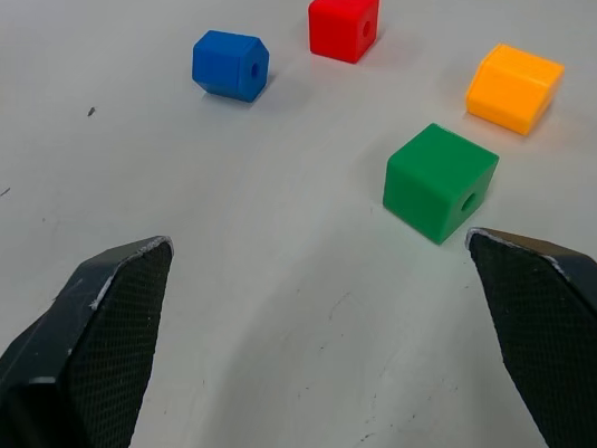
The z-distance from the camera to point (313, 30) is 24.0 centimeters.
Going straight from point (290, 206) to point (315, 78) covers 8.9 centimeters.
Point (465, 116) is farther from the camera than point (107, 420) by 14.0 centimeters.
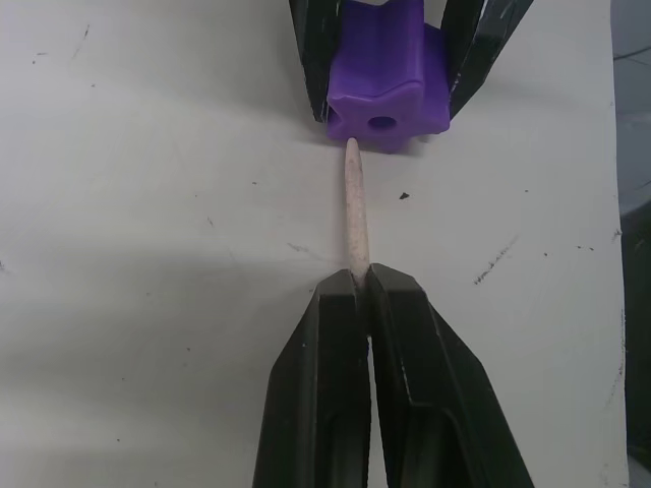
The z-distance from the camera to point (381, 169) is 12.0 centimeters.
Going straight from point (48, 408) to point (616, 325) covers 15.8 centimeters.
